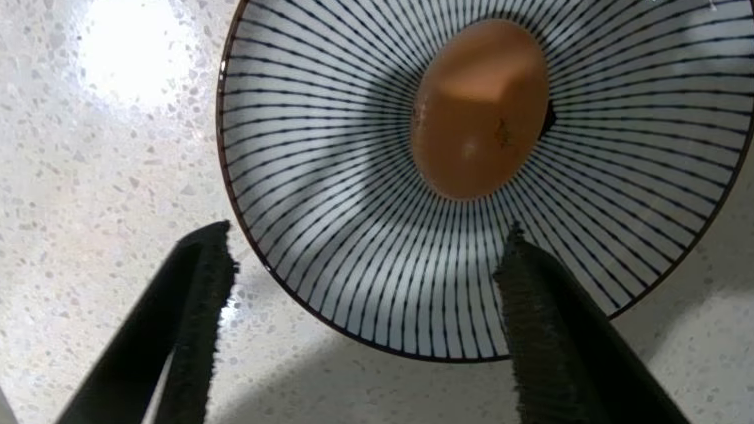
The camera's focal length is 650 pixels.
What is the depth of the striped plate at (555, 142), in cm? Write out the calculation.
Actual size ~ 18.7 cm
Endpoints: (218, 142), (749, 142)
Apparent size = 749 - 218 = 531 px
Depth = focal length * actual size / apparent size = 650 * 18.7 / 531 = 22.9 cm
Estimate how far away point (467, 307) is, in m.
0.27
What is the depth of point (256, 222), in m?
0.25
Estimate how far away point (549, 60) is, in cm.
23.2
